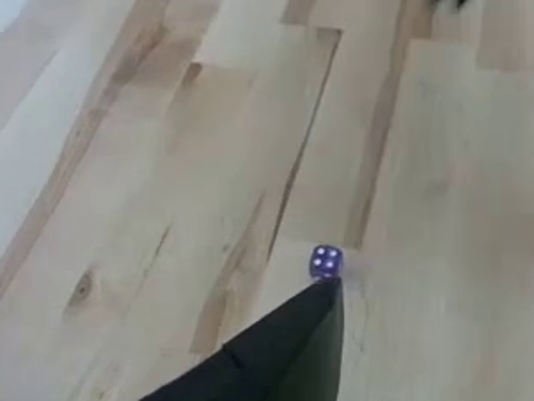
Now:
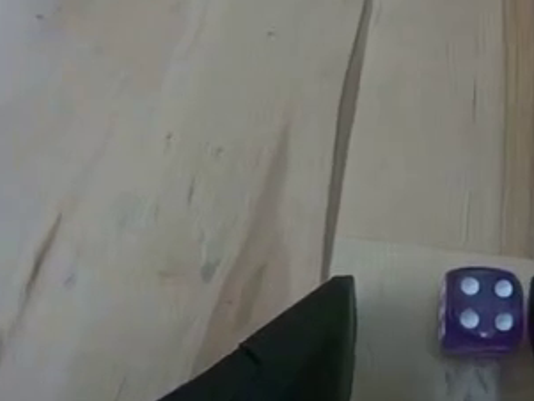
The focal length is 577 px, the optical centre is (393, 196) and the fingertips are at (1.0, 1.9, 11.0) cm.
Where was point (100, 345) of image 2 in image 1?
[182, 272]
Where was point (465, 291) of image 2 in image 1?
[318, 252]
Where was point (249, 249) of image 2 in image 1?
[241, 242]
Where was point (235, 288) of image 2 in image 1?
[233, 256]
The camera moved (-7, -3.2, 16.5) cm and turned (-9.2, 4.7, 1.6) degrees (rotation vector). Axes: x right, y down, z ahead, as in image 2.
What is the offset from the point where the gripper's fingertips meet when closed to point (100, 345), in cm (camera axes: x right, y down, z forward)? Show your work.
Same point in image 1: (182, 272)
Lens distortion: small
Corrected for the turn = (182, 272) rotated by (9.2, -4.7, -1.6) degrees = (130, 187)
Shift in y = 187 - 345 = -158 px
Pixels from centre = 187 - 196 = -9 px
Depth = (focal length * move down - pixels from centre * move ahead) / shift = (577 * (-3.2) - (-9) * 16.5) / (-158) = (-1846.4 - (-148.5)) / (-158) = -1697.9 / (-158) = 10.7 cm
Right of the camera = (x - centre x) * depth / focal length = (100 - 393) * 10.7 / 577 = -5.4 cm
Down from the camera = (y - centre y) * depth / focal length = (345 - 196) * 10.7 / 577 = 2.8 cm
From the fingertips = (right, down, depth) - fingertips = (-5.4, 2.8, 10.7) - (1.0, 1.9, 11.0) = (-6.4, 0.9, -0.3) cm
Between the fingers? no
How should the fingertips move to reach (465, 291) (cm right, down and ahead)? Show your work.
Same point in image 1: (318, 252)
Lens distortion: small
Corrected for the turn = (318, 252) rotated by (9.2, -4.7, -1.6) degrees = (270, 162)
Shift in x = 270 - 465 = -195 px
Pixels from centre = 270 - 393 = -123 px
Depth = (focal length * move right - pixels from centre * move ahead) / shift = (577 * (-7) - (-123) * 16.5) / (-195) = (-4039 - (-2029.5)) / (-195) = -2009.5 / (-195) = 10.3 cm
Right of the camera = (x - centre x) * depth / focal length = (465 - 393) * 10.3 / 577 = 1.3 cm
Down from the camera = (y - centre y) * depth / focal length = (291 - 196) * 10.3 / 577 = 1.7 cm
From the fingertips = (right, down, depth) - fingertips = (1.3, 1.7, 10.3) - (1.0, 1.9, 11.0) = (0.3, -0.2, -0.7) cm
Between the fingers? yes
